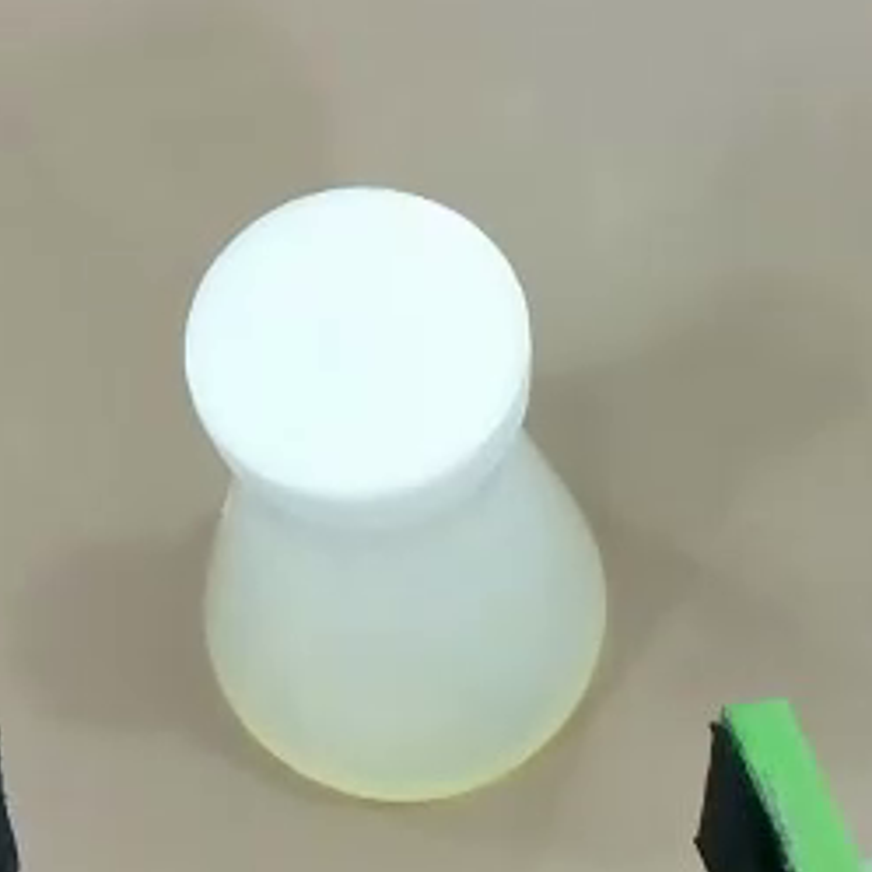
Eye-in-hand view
The real width of the small white round cap near (355,323) is roughly 4.9cm.
Judging by eye, the small white round cap near (355,323) is 18.2cm from the camera.
